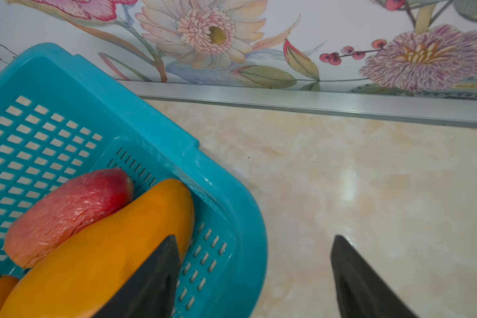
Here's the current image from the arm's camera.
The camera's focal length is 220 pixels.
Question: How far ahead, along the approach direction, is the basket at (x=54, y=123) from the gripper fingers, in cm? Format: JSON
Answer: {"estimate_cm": 12.3}

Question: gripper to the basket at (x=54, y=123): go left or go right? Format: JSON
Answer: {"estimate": "left"}

